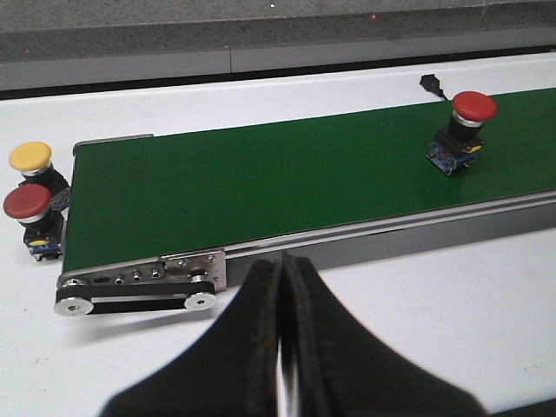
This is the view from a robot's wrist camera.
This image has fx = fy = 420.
Question: Going sideways from the left border of the picture to the red button near 473,106, would the path cross the green conveyor belt near 213,188's horizontal position?
Answer: Yes.

Question: If the box drawn around the green conveyor belt near 213,188 is expanded until it covers the yellow button near 31,155 too, which vertical edge of the box stays where it was, the left or right one?
Answer: Right.

Question: Does nudging the red button near 473,106 toward the left edge of the picture mean closing in on the yellow button near 31,155 sideways?
Answer: Yes.

